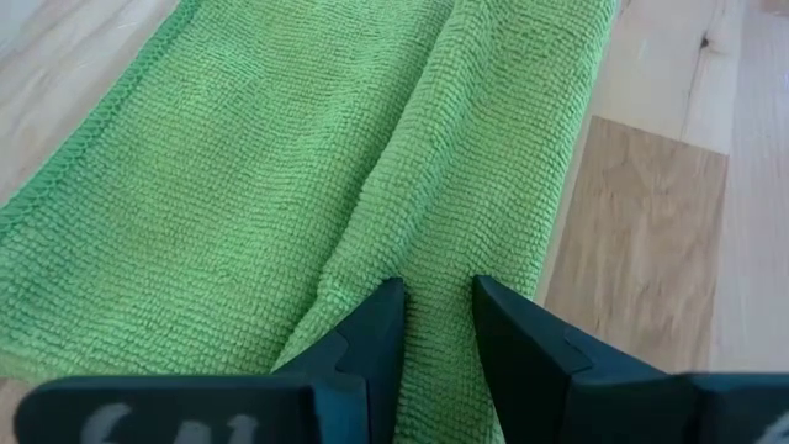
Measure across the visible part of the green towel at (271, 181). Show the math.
Physical size ~ 15.1 cm
Edge pixels: (59, 148), (550, 226)
Size in pixels = sqrt((550 - 59)**2 + (226 - 148)**2) = 497 px
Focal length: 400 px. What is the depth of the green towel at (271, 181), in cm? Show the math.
Distance = focal length * physical size / size in pixels = 400 * 15.1 / 497 = 12.2 cm
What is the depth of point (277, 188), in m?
0.122
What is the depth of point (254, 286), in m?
0.108
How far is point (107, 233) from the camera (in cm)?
11.7
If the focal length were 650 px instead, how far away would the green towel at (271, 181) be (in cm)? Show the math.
Distance = focal length * physical size / size in pixels = 650 * 15.1 / 497 = 19.7 cm
